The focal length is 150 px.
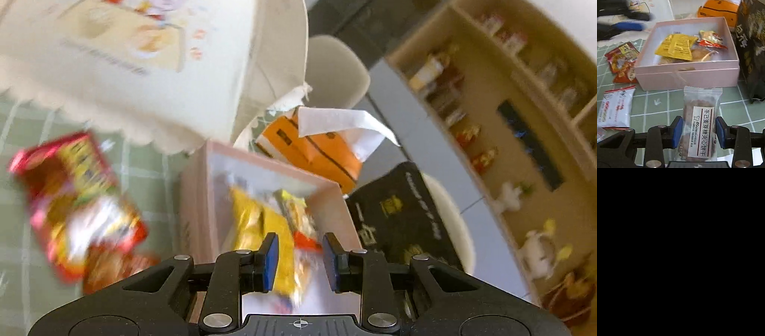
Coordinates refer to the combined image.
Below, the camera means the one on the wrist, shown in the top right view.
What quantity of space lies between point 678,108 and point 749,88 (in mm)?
136

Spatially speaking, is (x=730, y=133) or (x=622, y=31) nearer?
(x=730, y=133)

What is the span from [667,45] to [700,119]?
25.0 centimetres

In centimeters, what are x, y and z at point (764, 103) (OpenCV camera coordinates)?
(15.6, 3.8, 25.1)

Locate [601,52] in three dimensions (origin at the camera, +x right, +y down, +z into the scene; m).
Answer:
(-0.299, -0.115, 0.494)

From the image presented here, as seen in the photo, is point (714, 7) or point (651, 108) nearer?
point (651, 108)

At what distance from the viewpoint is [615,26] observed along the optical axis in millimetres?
233

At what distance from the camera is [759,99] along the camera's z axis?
24.9cm

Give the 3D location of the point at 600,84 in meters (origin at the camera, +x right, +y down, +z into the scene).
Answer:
(-0.223, 0.001, 0.371)

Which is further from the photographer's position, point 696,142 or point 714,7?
point 714,7

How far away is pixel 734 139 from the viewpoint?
0.291 feet

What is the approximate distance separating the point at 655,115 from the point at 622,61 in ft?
0.690

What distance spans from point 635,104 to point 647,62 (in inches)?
3.85

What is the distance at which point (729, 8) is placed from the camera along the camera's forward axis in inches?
14.97

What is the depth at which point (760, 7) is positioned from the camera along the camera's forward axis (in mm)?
199

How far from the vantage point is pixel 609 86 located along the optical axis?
1.172 feet

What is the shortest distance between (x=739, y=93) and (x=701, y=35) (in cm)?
19.6

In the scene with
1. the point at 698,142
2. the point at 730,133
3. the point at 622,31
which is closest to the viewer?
the point at 730,133

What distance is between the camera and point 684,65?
26.3cm

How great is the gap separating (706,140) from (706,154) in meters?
0.013

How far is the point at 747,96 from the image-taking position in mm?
271

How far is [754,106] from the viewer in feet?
0.826

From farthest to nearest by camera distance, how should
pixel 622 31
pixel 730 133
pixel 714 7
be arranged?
pixel 714 7, pixel 622 31, pixel 730 133
